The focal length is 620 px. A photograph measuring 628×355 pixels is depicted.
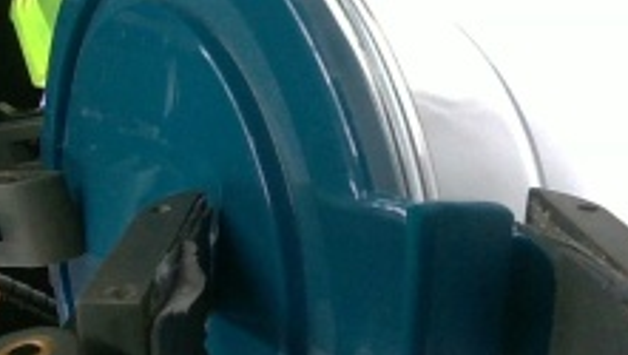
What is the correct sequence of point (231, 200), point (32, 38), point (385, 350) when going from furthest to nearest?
1. point (32, 38)
2. point (231, 200)
3. point (385, 350)

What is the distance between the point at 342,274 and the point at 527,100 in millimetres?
109

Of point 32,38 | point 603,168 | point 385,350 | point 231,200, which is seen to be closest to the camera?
point 385,350

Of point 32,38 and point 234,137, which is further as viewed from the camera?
point 32,38

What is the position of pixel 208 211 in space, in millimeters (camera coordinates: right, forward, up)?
(-17, 101, -6)

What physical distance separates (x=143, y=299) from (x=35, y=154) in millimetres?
172

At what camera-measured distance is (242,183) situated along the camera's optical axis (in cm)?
9.5

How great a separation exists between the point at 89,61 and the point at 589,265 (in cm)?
13.7

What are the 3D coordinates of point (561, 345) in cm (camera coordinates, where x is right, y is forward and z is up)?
(3.3, 8.2, -2.3)

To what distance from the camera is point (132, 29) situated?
0.139 metres

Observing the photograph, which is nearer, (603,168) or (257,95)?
(257,95)

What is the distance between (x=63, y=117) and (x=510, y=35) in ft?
0.433

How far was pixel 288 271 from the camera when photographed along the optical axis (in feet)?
0.289

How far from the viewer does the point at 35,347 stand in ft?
0.219

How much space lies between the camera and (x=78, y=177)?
178mm

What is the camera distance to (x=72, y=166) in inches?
7.10

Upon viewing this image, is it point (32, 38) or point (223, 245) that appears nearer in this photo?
point (223, 245)

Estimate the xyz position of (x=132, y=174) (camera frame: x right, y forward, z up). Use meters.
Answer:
(-0.044, 0.150, 0.001)

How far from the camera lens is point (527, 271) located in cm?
8.7

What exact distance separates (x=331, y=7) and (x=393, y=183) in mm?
27

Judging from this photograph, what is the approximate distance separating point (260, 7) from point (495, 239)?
0.047m

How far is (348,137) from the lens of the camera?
0.265ft

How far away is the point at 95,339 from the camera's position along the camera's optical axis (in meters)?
0.070
